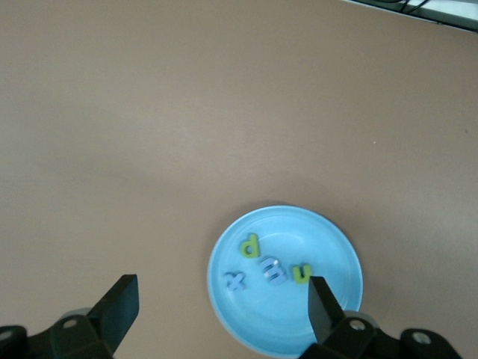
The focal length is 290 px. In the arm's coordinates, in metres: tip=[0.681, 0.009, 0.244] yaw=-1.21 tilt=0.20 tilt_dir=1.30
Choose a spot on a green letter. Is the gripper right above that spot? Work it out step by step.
Green letter: at (249, 247)
Spot straight below the gripper: (263, 232)
Gap right in the image ≈ -0.019 m
Gap up in the image ≈ -0.020 m
Image right, in the arm's axes = (cos(yaw), sin(yaw)) = (cos(-1.21), sin(-1.21)) = (0.353, -0.936)
Image up, in the arm's axes = (-sin(yaw), cos(yaw)) = (0.936, 0.353)
Move = gap right × image right + gap up × image up = -0.019 × (0.353, -0.936) + (-0.020) × (0.936, 0.353) = (-0.025, 0.011) m
New position = tip + move = (0.681, 0.009) + (-0.025, 0.011) = (0.656, 0.020) m
Length of the move = √((-0.025)² + 0.011²) = 0.027 m
Lined up (within 0.02 m)? 0.027 ≥ 0.02, so no
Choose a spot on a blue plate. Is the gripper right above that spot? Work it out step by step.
Blue plate: at (264, 259)
Spot straight below the gripper: (263, 232)
Gap right in the image ≈ 0.001 m
Gap up in the image ≈ -0.038 m
Image right, in the arm's axes = (cos(yaw), sin(yaw)) = (cos(-1.21), sin(-1.21)) = (0.353, -0.936)
Image up, in the arm's axes = (-sin(yaw), cos(yaw)) = (0.936, 0.353)
Move = gap right × image right + gap up × image up = 0.001 × (0.353, -0.936) + (-0.038) × (0.936, 0.353) = (-0.035, -0.014) m
New position = tip + move = (0.681, 0.009) + (-0.035, -0.014) = (0.646, -0.005) m
Length of the move = √((-0.035)² + (-0.014)²) = 0.038 m
Lined up (within 0.02 m)? 0.038 ≥ 0.02, so no
